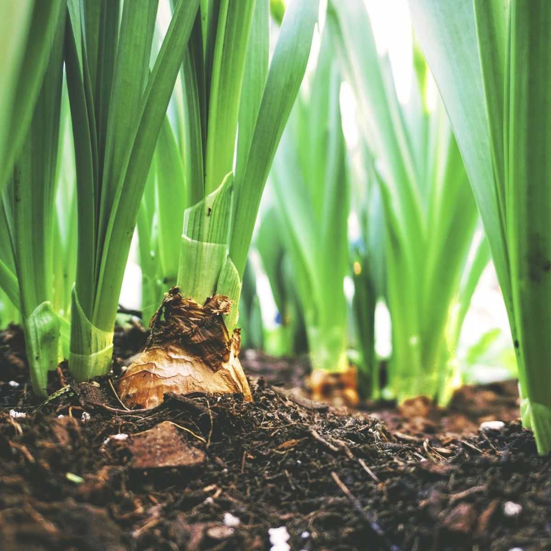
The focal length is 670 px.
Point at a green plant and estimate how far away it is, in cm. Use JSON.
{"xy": [317, 210], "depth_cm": 40.2}
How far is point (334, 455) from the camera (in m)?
0.209
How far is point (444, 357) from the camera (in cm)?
38.0
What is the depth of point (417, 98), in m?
0.403
